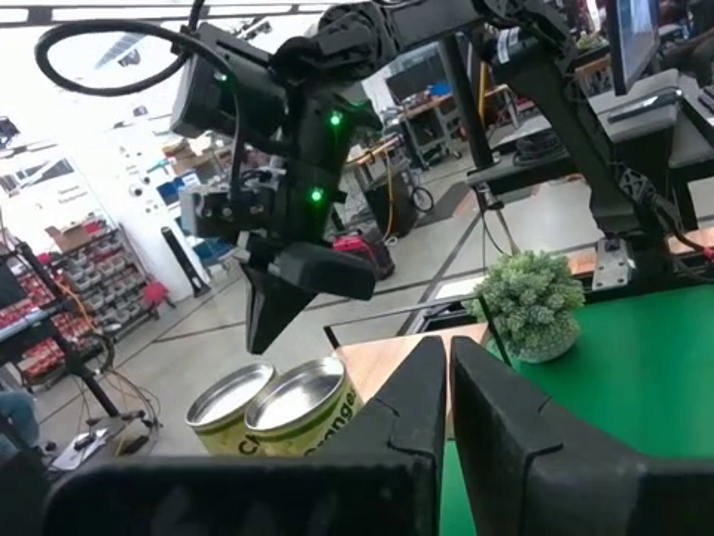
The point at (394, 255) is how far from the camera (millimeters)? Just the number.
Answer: 4398
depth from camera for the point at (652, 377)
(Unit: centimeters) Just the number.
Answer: 50.2
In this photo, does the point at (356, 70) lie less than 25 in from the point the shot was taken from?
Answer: yes
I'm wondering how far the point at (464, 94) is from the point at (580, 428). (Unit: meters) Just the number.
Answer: 1.153
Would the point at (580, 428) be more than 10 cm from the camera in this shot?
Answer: no
